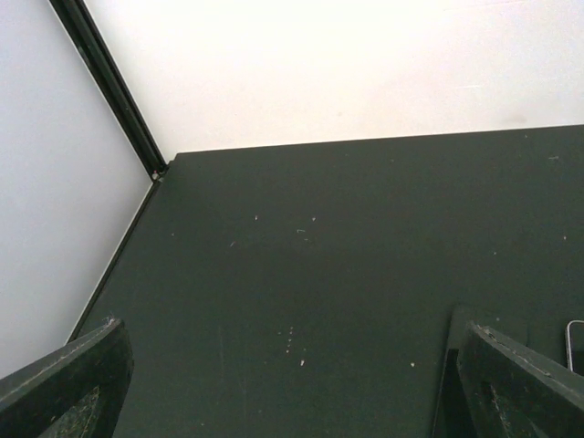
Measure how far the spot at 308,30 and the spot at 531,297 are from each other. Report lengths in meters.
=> 0.439 m
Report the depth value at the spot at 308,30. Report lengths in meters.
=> 0.503 m
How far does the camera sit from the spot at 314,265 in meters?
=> 0.451 m
